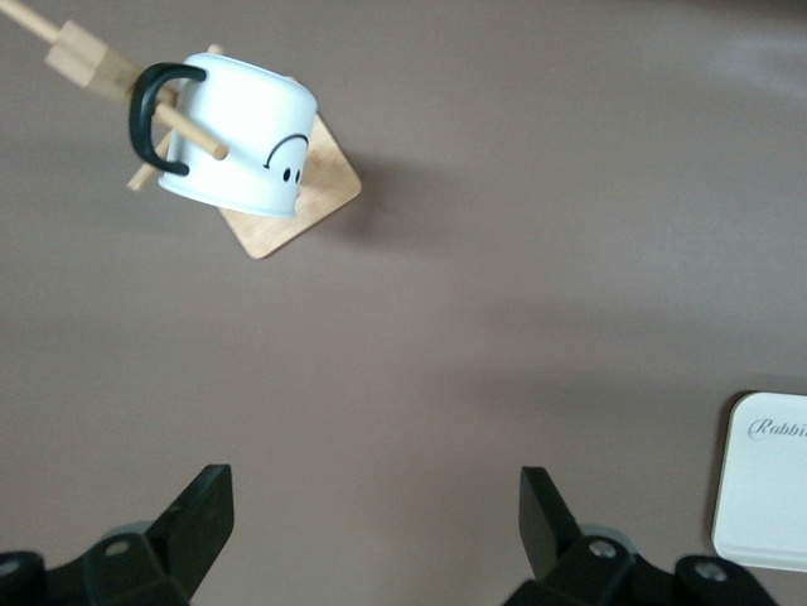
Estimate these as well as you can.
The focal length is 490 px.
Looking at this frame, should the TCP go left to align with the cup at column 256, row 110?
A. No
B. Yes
B
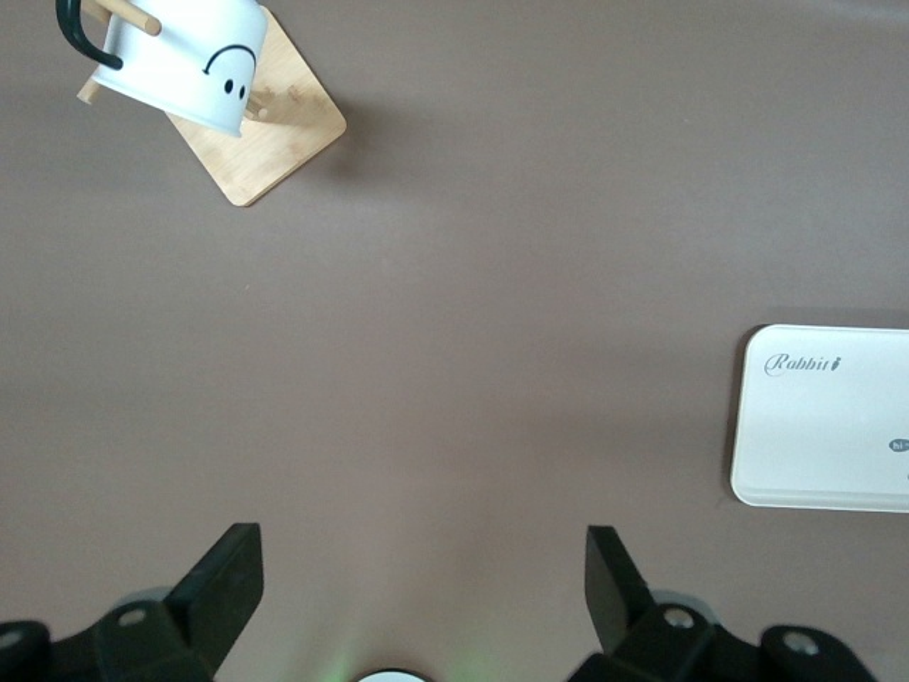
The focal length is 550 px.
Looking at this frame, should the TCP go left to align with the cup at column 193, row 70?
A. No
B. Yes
B
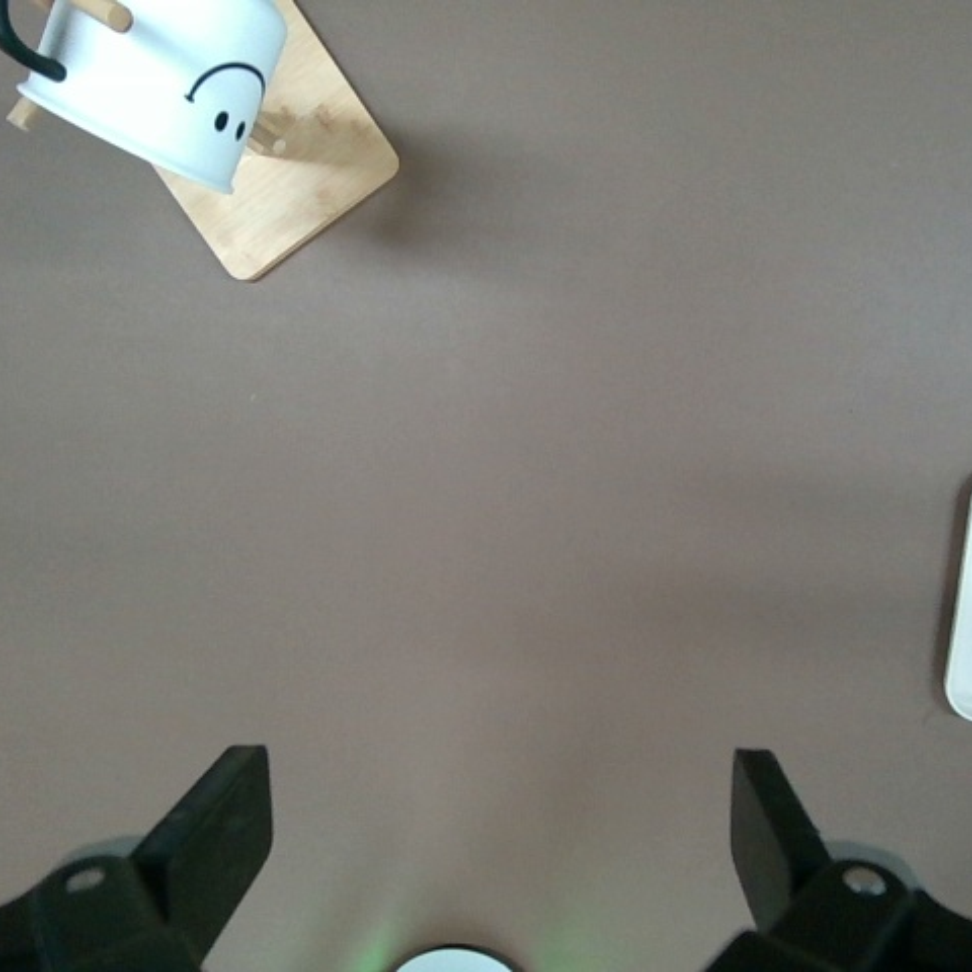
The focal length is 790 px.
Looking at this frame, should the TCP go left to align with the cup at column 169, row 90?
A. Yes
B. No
A
